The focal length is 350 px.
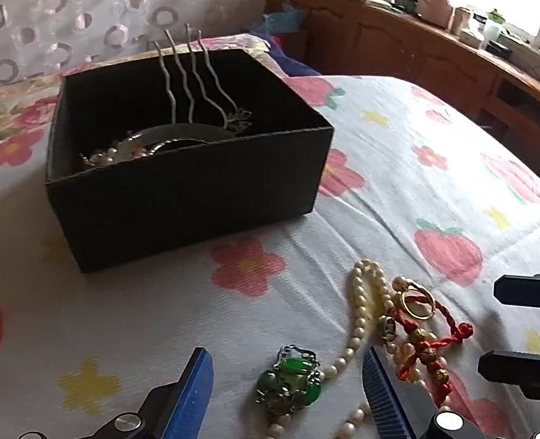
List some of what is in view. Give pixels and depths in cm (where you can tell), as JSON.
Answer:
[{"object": "black box", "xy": [180, 175], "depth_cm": 13.7}, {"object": "wavy-pronged hair comb", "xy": [198, 80], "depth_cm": 22.3}, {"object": "pearl necklace", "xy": [350, 351]}, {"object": "green pendant", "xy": [290, 381], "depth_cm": 11.8}, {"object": "gold ring", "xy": [415, 303]}]

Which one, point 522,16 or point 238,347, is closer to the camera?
point 238,347

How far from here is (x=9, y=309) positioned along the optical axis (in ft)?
0.42

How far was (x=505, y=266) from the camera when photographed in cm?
18.8

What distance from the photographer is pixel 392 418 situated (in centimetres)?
7.7

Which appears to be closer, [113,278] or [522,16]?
[113,278]

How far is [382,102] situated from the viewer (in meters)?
0.34

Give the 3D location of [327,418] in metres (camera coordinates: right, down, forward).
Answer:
(0.021, 0.075, 0.115)

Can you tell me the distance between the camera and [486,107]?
3.508ft

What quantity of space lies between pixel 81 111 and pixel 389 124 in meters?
0.26

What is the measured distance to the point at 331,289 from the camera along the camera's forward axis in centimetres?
16.1

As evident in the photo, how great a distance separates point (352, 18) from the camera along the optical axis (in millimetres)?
1457

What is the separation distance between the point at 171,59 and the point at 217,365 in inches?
7.56

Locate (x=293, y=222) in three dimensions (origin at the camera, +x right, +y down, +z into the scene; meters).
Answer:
(0.013, 0.002, 0.190)

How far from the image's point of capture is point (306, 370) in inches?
4.72

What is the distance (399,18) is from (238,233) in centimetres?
149.8

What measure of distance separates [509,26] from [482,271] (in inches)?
70.68

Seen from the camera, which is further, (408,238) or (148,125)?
(148,125)
